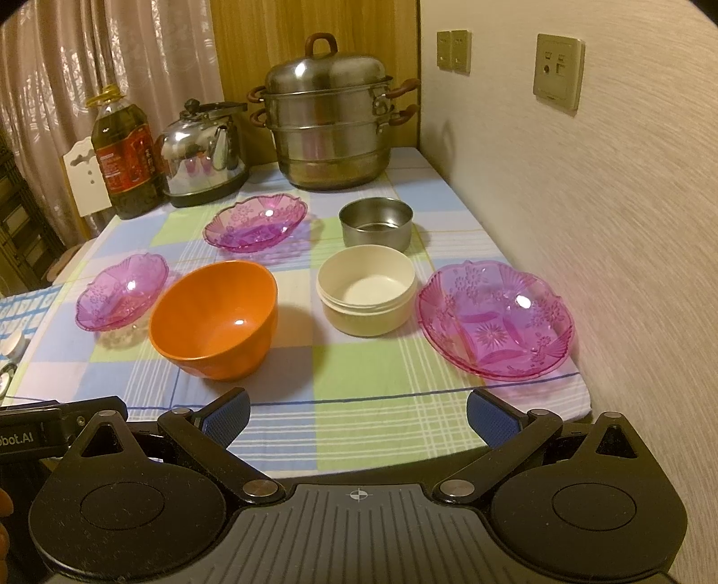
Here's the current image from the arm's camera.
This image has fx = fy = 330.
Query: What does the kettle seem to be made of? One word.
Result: Metal
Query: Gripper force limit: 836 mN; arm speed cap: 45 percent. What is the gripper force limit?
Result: The gripper force limit is 836 mN.
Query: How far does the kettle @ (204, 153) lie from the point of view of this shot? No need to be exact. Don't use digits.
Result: six hundred twenty-nine millimetres
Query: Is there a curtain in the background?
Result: Yes, a curtain hangs at the back left.
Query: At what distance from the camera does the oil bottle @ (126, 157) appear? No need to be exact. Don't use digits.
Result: five hundred ninety-one millimetres
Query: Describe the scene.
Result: A table with a checked cloth stands beside a pale textured wall, with several bowls spread across it. A large lidded pot, a kettle and a bottle of dark liquid are at the back. Two dark gripper jaws reach in from the bottom of the view.
